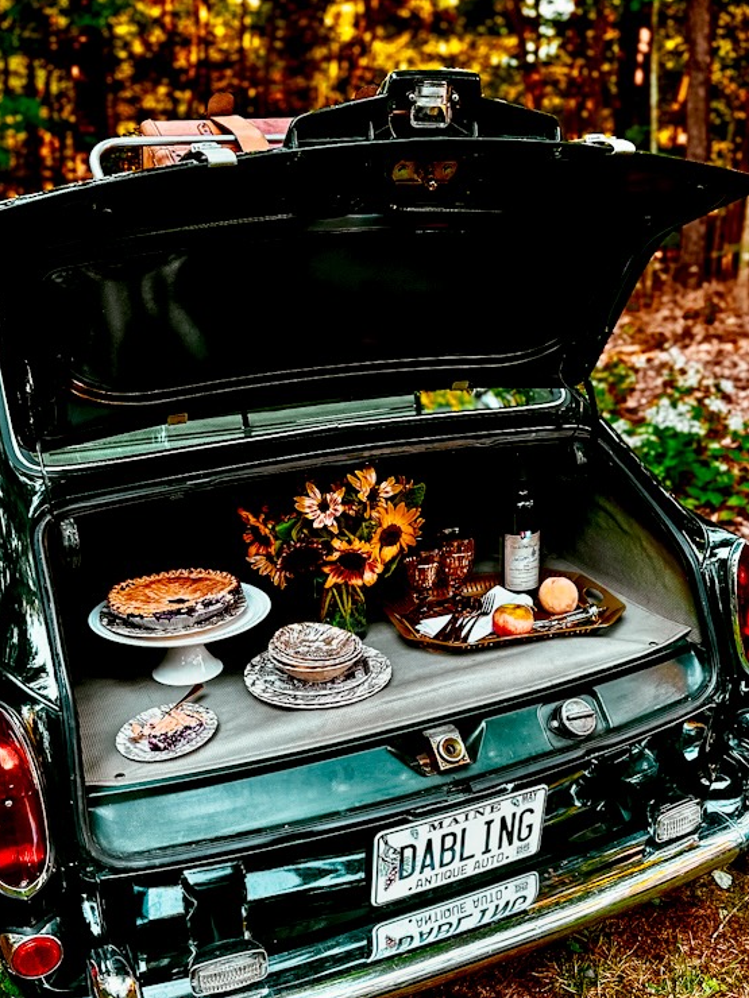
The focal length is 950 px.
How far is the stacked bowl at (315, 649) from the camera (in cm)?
235.2
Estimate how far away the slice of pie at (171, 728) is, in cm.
211.5
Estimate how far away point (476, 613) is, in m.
2.68
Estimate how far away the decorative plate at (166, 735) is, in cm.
209.4
